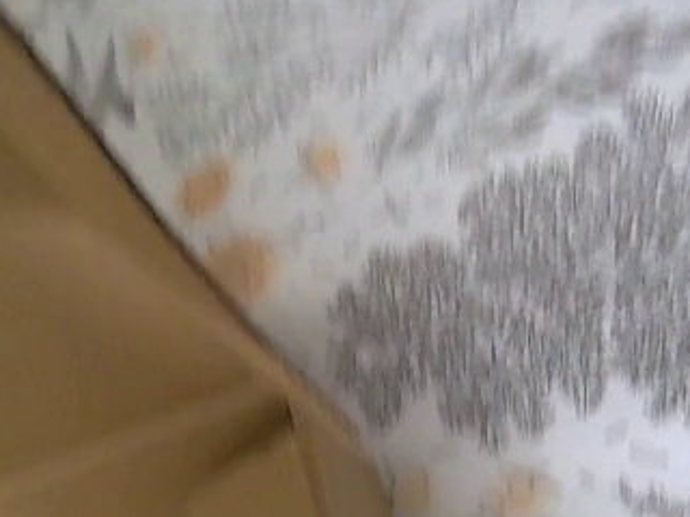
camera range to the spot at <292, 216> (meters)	0.29
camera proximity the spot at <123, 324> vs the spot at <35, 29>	spot at <123, 324>
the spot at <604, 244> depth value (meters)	0.25
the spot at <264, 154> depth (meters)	0.30
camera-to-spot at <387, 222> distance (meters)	0.27
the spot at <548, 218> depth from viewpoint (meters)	0.26
